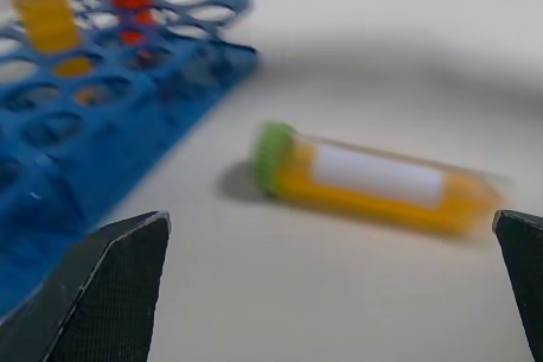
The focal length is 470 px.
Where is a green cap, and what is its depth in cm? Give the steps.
Position in the image: (278, 137)
Endpoints: (259, 187), (281, 122)
Span in the image = sqrt((281 - 259)^2 + (187 - 122)^2) = 69 px
Physical span: about 3.2 cm
Distance = focal length * physical span / span in the image = 470 * 3.2 / 69 = 21.8 cm
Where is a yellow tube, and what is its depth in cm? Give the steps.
Position in the image: (321, 173)
Endpoints: (255, 155), (489, 213)
Span in the image = sqrt((489 - 255)^2 + (213 - 155)^2) = 241 px
Physical span: about 10.8 cm
Distance = focal length * physical span / span in the image = 470 * 10.8 / 241 = 21.1 cm
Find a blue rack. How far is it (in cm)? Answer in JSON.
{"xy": [58, 146], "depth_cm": 19.7}
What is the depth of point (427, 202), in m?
0.201
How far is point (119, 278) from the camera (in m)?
0.074
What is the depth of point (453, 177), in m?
0.202
